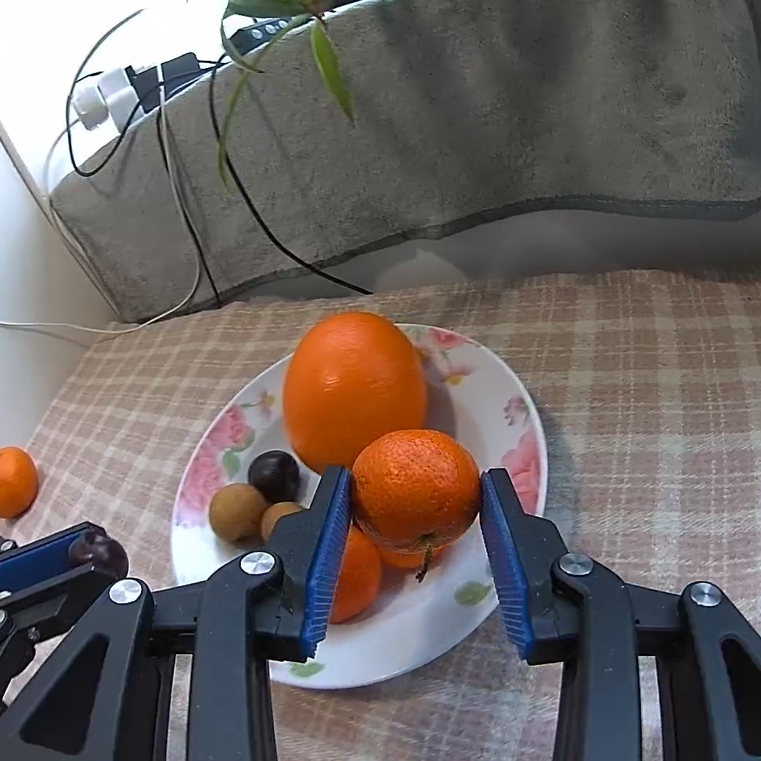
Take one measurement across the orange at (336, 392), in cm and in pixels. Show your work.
Real size: about 6.4 cm
Opposite edges: (285, 423), (414, 348)
Size in pixels = sqrt((414 - 285)^2 + (423 - 348)^2) = 149 px
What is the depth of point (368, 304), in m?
0.319
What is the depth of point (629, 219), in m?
0.247
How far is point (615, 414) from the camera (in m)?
0.192
